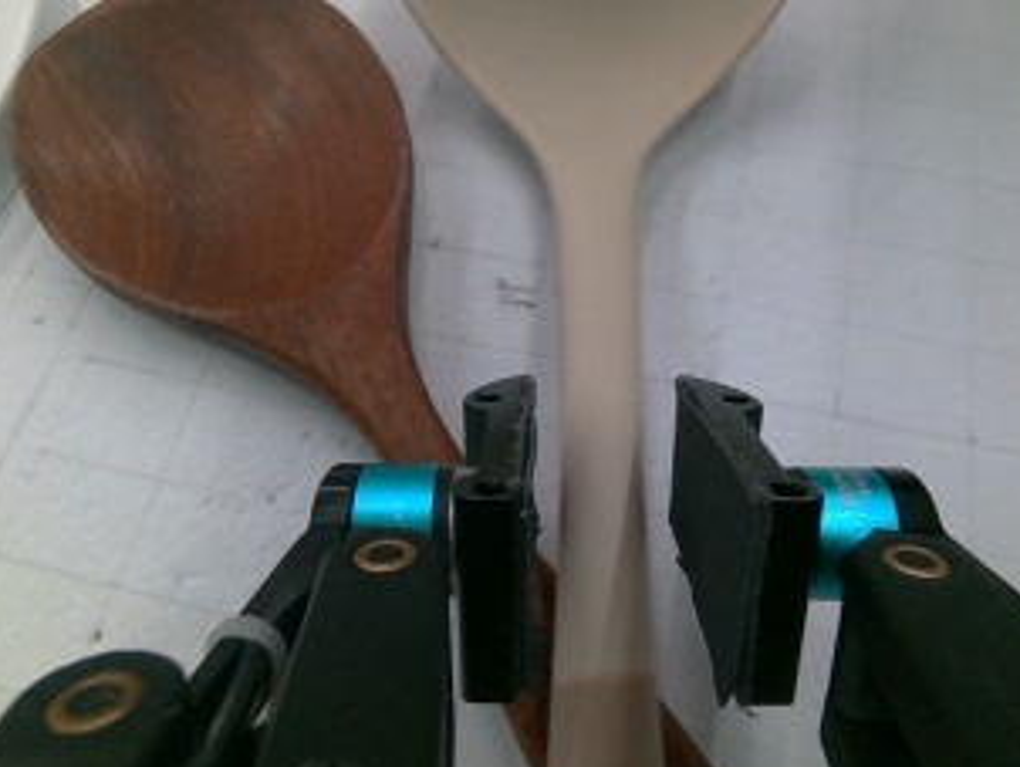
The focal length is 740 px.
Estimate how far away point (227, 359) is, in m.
0.142
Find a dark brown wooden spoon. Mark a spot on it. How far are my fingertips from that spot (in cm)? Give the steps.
Where the fingertips would meet: at (596, 453), depth ≈ 11.4 cm
Dark brown wooden spoon: at (214, 130), depth ≈ 15.1 cm
Ahead = object depth - fingertip depth = 15.1 - 11.4 = 3.7 cm
Right of the fingertips ≈ -7.6 cm
Down from the fingertips ≈ -6.4 cm
Straight-line distance = sqrt(ahead^2 + right^2 + down^2) = sqrt(3.7^2 + (-7.6)^2 + (-6.4)^2) = 10.6 cm
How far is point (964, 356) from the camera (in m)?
0.139
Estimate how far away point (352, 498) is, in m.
0.076
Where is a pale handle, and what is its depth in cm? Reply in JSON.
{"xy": [606, 741], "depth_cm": 8.6}
